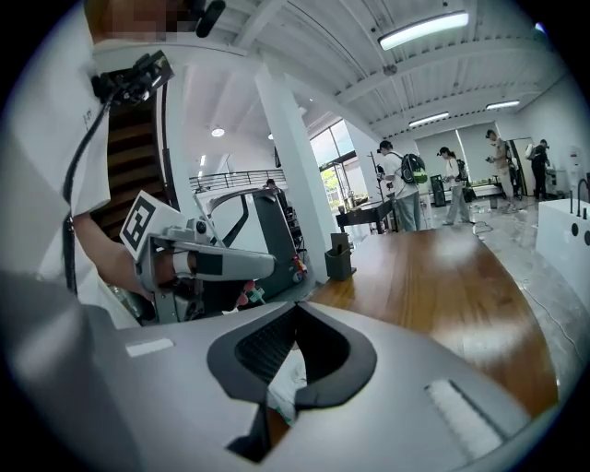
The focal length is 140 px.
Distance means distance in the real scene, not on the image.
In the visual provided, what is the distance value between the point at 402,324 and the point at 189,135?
23.724ft

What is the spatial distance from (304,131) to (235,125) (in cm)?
566.3

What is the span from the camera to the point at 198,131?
13.944ft

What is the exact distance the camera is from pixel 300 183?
42.29 inches

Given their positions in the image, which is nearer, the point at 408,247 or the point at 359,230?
the point at 408,247

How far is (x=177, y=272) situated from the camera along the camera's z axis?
115 mm

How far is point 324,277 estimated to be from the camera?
1.231 m

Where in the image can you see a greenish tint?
(285, 384)

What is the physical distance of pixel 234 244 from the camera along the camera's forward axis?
3.661 ft

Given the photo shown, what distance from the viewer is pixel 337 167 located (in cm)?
587.8

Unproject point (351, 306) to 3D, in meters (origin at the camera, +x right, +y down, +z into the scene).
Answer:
(0.150, 0.198, 0.338)

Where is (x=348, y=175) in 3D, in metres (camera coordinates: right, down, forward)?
(2.338, -2.631, 5.835)

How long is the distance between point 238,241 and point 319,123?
6.585 meters

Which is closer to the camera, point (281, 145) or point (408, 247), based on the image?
point (408, 247)

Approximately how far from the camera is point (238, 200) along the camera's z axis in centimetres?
114.2

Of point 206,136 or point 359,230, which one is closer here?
point 359,230

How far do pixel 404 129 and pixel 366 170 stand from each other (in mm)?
2022

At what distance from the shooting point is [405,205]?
5.254ft
